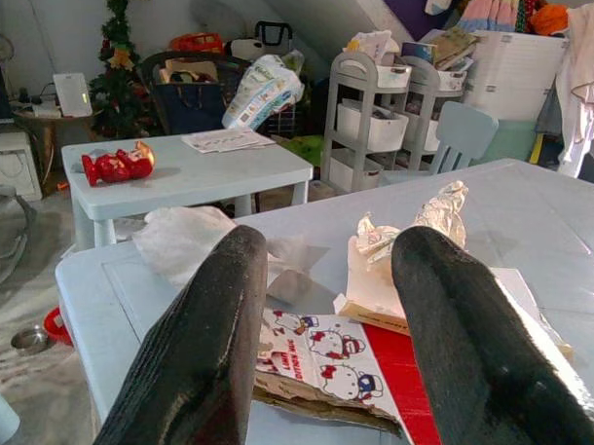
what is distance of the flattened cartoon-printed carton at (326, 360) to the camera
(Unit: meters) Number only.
0.246
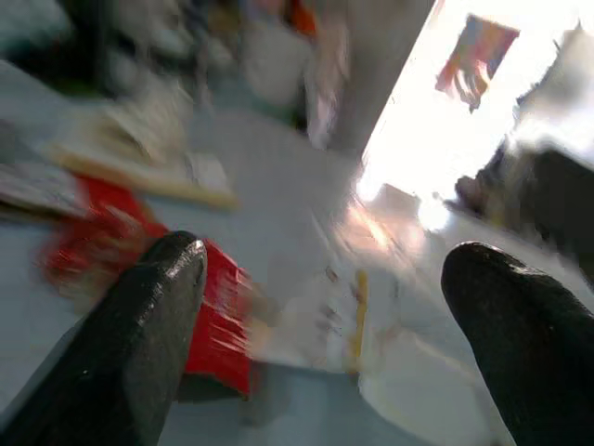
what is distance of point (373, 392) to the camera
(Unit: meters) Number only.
0.210
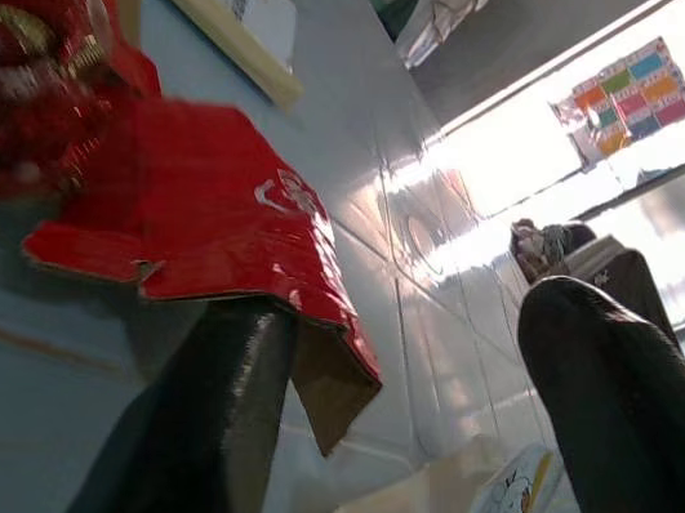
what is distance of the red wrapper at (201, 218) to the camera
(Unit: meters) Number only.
0.122
